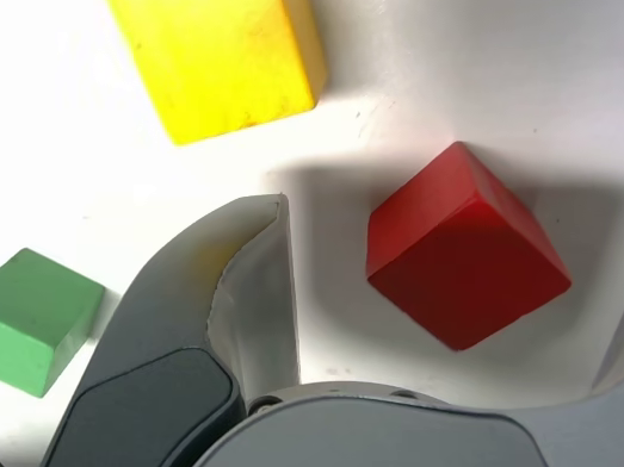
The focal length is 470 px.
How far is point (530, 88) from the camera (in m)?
0.14
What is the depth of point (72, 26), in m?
0.15
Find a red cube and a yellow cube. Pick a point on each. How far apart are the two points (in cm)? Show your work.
Red cube: at (463, 247), depth ≈ 12.5 cm
Yellow cube: at (218, 42), depth ≈ 10.7 cm
Offset across the image ≈ 7.9 cm
Depth offset = 12.5 - 10.7 = 1.8 cm
Distance = sqrt(offset across the image^2 + depth offset^2) = sqrt(7.9^2 + 1.8^2) = 8.1 cm
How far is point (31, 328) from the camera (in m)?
0.18
